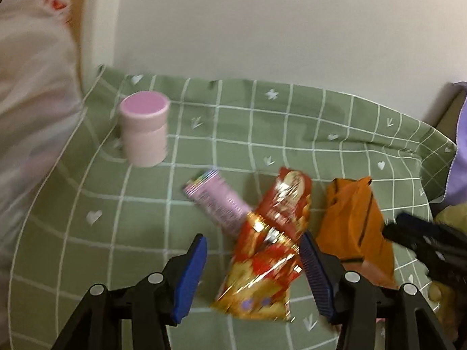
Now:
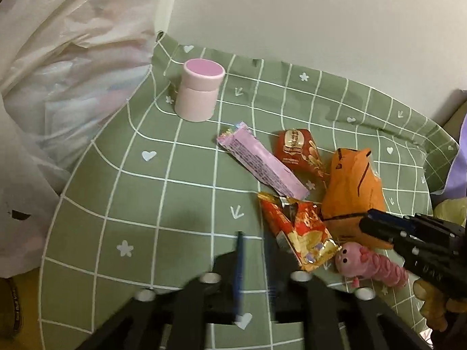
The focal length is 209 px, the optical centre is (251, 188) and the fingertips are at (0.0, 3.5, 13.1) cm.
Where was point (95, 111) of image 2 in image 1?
[23, 181]
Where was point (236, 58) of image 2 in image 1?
[190, 83]
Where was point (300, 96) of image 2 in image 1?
[270, 118]
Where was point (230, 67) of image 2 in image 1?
[184, 95]
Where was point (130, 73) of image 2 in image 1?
[54, 128]
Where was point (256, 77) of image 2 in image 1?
[215, 102]
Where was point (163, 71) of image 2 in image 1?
[109, 111]
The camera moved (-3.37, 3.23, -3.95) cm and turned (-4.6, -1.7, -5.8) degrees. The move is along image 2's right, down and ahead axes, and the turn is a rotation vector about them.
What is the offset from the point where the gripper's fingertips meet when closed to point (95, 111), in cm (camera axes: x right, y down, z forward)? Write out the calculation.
Match in image 1: (23, 181)
Lens distortion: too large to triangulate
Estimated depth ~ 11.6 cm
Right of the camera ~ -11.8 cm
Down from the camera ~ -5.8 cm
Offset = (right, down, depth) - fingertips = (-11.8, -5.8, 11.6) - (0.0, 3.5, 13.1) = (-11.8, -9.3, -1.5) cm
Between the fingers? no
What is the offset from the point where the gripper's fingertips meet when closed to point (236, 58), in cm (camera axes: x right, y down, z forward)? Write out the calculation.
Match in image 1: (190, 83)
Lens distortion: too large to triangulate
Estimated depth ~ 26.4 cm
Right of the camera ~ -2.2 cm
Down from the camera ~ -19.2 cm
Offset = (right, down, depth) - fingertips = (-2.2, -19.2, 26.4) - (0.0, 3.5, 13.1) = (-2.2, -22.7, 13.3) cm
Between the fingers? no
